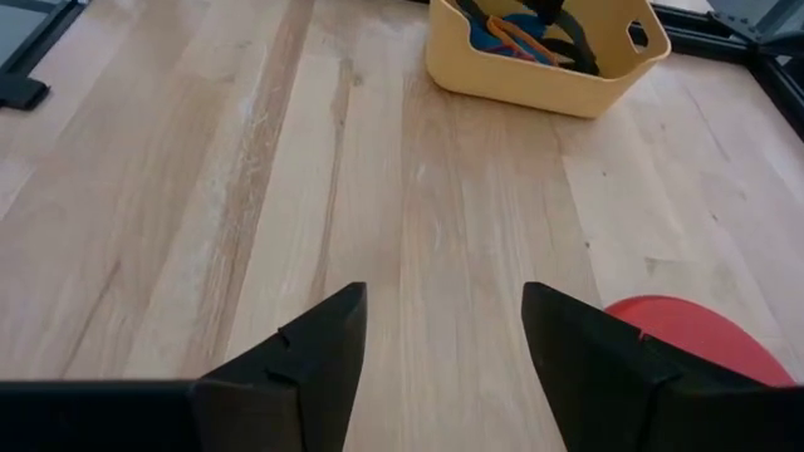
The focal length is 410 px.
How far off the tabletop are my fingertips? 13.2cm.
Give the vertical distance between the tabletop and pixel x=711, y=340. 2.6cm.
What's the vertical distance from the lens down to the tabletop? 22.9cm.
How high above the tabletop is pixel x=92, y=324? 0.0cm.
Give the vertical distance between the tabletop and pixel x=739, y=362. 2.6cm.
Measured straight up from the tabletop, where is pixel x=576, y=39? 3.4cm.
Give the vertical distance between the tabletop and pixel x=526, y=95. 1.8cm.
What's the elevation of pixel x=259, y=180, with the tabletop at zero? 0.0cm.
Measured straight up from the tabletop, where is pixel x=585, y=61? 2.2cm.
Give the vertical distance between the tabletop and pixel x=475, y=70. 3.2cm.
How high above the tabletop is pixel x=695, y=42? 1.6cm.
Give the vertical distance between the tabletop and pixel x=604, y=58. 2.3cm.
